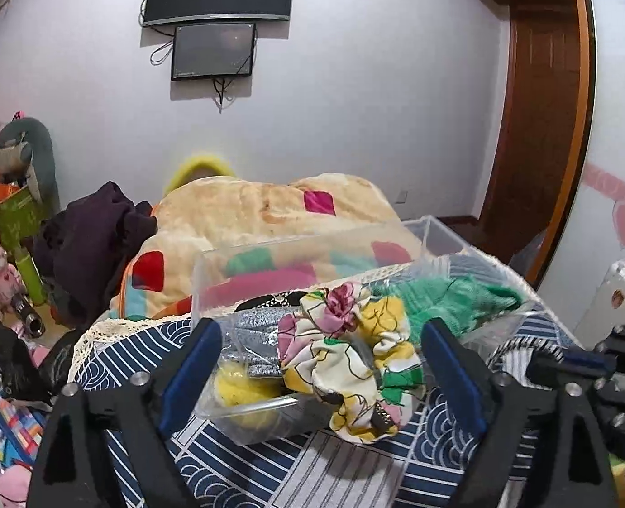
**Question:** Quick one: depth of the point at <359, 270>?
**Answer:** 31.5 centimeters, roughly.

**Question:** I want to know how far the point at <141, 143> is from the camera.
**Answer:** Estimated at 114.6 centimeters.

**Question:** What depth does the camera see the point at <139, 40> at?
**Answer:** Maybe 85.2 centimeters.

